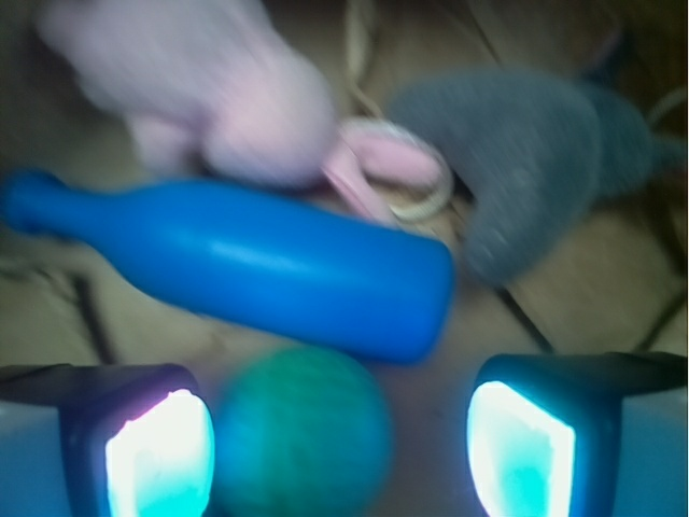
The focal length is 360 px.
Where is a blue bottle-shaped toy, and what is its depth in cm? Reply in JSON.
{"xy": [233, 253], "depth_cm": 7.6}
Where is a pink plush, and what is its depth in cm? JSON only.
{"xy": [207, 85], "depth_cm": 7.1}
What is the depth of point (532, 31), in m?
0.10
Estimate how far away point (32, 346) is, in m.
0.09
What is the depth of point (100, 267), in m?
0.10
